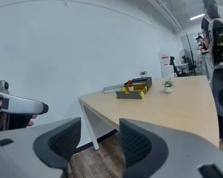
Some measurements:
So how far away from us is the spot at (131, 55) in this picture? Roughly is fine. Tell me briefly.
Answer:
148 cm.
Compare the spot at (60, 67) with the spot at (149, 122): which one is closer to the camera? Tell me briefly.
Answer:
I'd say the spot at (149, 122).
Say how far the spot at (126, 5) is from the spot at (158, 14). Roughly is fine. Tell me briefly.
Answer:
That's roughly 266 cm.
depth from camera for the spot at (158, 14)
Roughly is fine. Tell me briefly.
Answer:
Its depth is about 274 cm.
